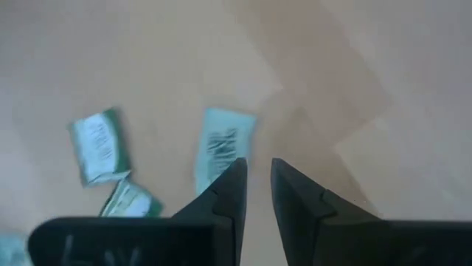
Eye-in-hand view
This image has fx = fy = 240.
The z-distance from the camera to the green sachet @ column 96, row 130 is 18 centimetres.
Taken left-right from the claw, the green sachet @ column 96, row 130 is located 11 centimetres left.
